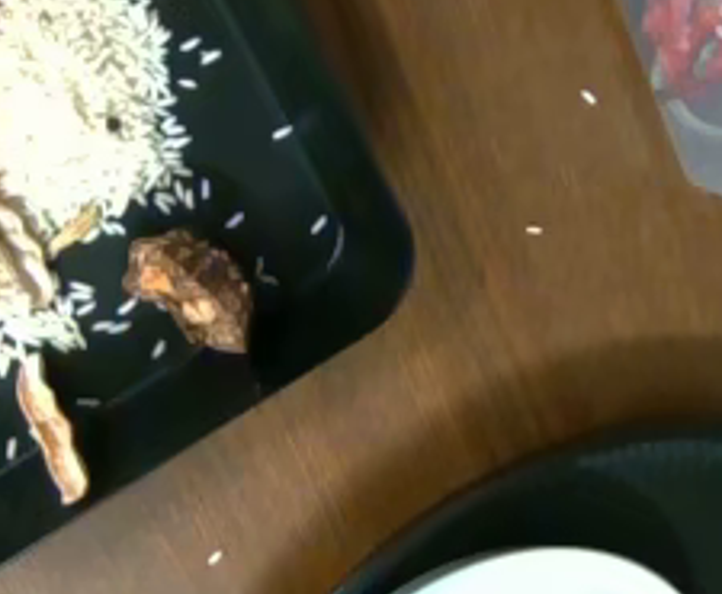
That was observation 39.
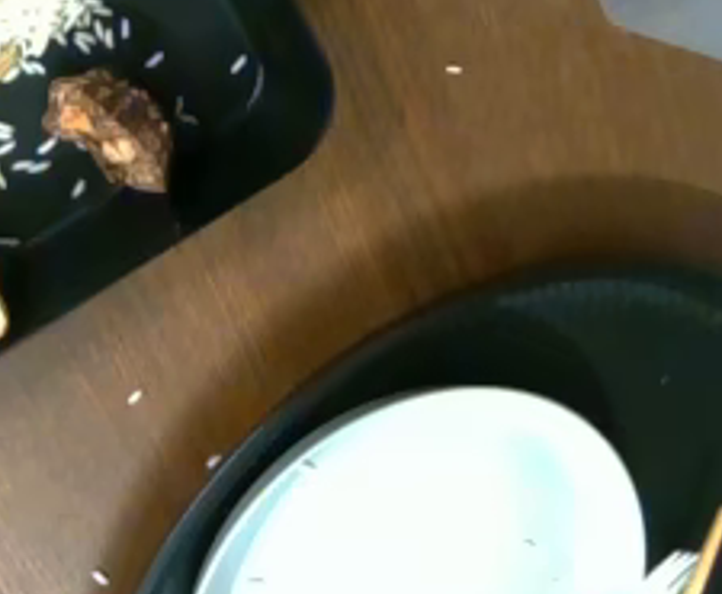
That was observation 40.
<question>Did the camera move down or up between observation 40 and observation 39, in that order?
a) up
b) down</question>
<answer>a) up</answer>
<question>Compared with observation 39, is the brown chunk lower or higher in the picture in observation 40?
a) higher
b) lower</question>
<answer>a) higher</answer>
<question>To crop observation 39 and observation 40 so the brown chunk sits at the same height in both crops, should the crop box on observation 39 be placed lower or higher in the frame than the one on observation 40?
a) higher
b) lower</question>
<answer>b) lower</answer>
